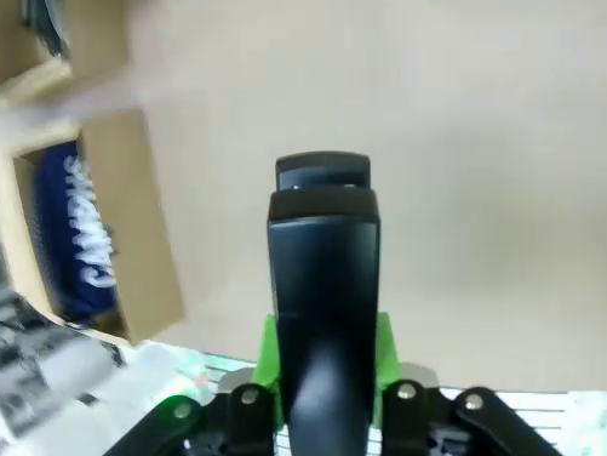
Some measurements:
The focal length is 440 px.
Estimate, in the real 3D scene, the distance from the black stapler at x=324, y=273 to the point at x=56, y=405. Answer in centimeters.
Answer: That's roughly 235.7 cm.
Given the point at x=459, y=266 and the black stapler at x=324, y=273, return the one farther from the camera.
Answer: That would be the point at x=459, y=266.
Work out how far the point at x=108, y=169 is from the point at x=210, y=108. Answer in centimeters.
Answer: About 11.8 cm.
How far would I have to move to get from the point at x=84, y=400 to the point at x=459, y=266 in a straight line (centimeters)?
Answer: Around 63.2 cm.
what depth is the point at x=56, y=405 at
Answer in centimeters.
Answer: The camera is 186.4 cm from the point at x=56, y=405.
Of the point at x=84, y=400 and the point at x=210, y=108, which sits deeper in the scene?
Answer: My answer is the point at x=84, y=400.
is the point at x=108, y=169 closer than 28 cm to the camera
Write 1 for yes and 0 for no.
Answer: 0
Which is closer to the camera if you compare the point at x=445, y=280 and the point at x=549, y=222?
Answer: Should be the point at x=549, y=222.
